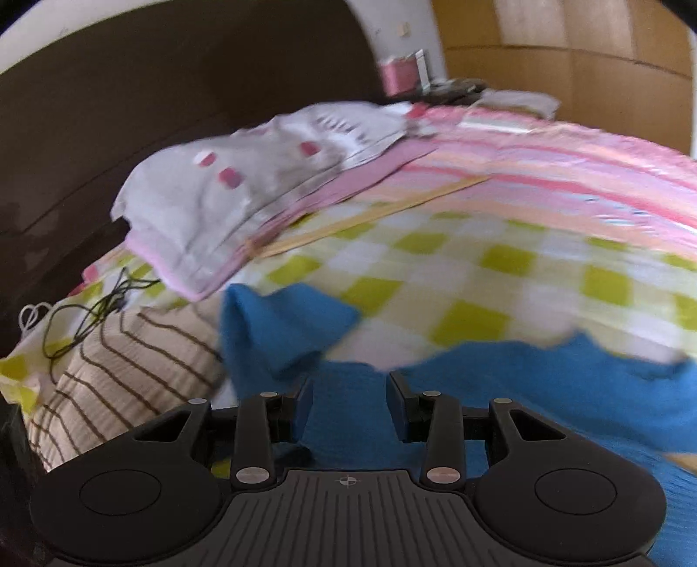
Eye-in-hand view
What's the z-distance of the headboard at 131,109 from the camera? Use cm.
~54.2cm
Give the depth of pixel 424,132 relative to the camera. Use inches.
~27.8in
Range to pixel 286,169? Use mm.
~488mm
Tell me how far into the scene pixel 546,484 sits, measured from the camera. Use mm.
~49mm
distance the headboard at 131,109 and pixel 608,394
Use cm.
~95.0cm
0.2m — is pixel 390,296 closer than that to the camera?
nope
